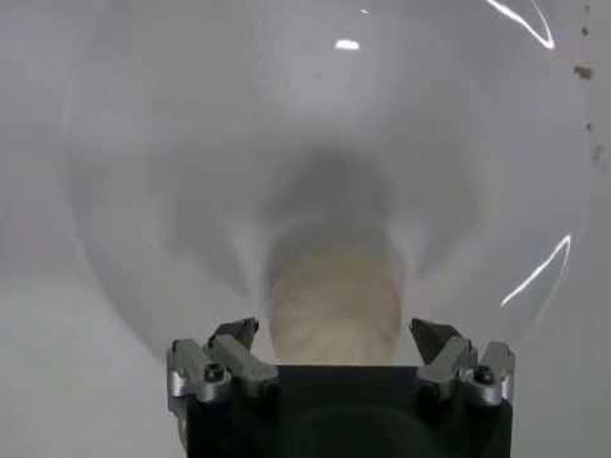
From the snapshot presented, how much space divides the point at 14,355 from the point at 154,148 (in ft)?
0.483

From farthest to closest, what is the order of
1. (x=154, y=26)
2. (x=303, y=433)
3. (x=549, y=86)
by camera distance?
(x=549, y=86)
(x=154, y=26)
(x=303, y=433)

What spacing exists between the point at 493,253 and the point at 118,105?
253 mm

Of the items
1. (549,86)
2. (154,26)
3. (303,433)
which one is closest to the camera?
(303,433)

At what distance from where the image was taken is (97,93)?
0.768ft

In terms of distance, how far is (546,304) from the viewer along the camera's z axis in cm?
27.6

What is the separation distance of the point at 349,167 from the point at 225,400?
0.165m

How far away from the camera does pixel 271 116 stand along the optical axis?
25.6cm

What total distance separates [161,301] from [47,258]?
7.2 centimetres

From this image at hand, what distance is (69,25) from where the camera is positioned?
249mm

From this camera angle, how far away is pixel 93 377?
24.6cm

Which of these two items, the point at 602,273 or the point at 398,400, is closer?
the point at 398,400

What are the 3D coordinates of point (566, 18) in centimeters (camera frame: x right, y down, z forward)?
(18.4, -14.9, 28.1)

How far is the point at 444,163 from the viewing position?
0.877ft

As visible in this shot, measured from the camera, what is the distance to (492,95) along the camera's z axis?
26.7cm

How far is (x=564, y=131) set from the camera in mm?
272

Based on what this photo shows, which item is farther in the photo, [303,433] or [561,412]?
[561,412]

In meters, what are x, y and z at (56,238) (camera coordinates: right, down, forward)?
(-0.149, 0.006, 0.246)

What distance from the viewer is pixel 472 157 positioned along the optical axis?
10.57 inches

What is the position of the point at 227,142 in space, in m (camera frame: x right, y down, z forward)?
(-0.048, -0.053, 0.253)

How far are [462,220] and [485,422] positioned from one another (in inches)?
6.21

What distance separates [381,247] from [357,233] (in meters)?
0.018

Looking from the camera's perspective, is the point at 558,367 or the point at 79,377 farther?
the point at 558,367
